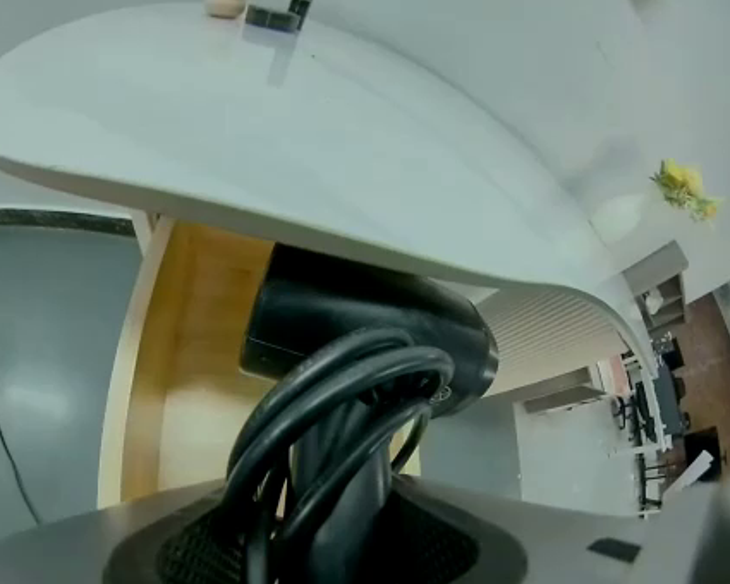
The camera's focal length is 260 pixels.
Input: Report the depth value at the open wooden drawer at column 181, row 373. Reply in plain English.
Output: I'd estimate 201 millimeters.
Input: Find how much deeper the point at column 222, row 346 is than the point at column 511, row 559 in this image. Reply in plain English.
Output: Just about 203 millimeters.
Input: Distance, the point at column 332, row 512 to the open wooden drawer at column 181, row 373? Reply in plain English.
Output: About 223 millimeters, straight-line.
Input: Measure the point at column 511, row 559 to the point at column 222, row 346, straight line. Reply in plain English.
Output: It's about 269 millimeters.
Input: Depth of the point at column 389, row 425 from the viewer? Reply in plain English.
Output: 70 millimeters.
